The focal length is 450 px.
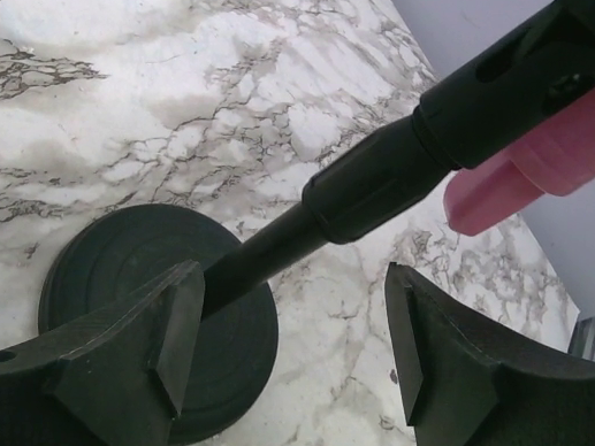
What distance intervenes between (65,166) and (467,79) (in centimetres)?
18.4

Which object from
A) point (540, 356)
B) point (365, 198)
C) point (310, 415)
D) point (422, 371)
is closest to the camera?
point (540, 356)

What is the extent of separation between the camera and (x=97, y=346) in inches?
3.16

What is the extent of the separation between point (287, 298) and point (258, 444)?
0.082 meters

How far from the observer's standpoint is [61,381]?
0.220 ft

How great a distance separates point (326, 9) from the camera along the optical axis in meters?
0.506

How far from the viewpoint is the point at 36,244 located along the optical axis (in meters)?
0.188

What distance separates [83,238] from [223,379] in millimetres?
85

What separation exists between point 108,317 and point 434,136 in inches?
3.38

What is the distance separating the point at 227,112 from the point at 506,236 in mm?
420

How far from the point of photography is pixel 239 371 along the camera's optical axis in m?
0.207

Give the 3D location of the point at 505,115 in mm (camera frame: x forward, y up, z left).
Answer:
(102, 25, -48)

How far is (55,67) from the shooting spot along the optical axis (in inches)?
9.17

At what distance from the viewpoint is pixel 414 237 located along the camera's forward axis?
404 millimetres

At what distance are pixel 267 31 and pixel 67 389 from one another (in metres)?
0.378

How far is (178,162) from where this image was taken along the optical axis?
25.9 cm

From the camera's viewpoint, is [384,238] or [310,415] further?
[384,238]

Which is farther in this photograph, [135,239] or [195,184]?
[195,184]

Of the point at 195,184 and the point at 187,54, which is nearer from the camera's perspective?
the point at 195,184

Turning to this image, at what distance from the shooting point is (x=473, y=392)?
0.231ft

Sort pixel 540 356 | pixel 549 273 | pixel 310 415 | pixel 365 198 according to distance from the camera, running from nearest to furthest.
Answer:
pixel 540 356 < pixel 365 198 < pixel 310 415 < pixel 549 273

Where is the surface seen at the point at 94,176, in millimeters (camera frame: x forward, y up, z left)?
(220, 23, 98)

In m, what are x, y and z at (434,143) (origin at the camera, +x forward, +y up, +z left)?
(0.111, 0.020, -0.034)
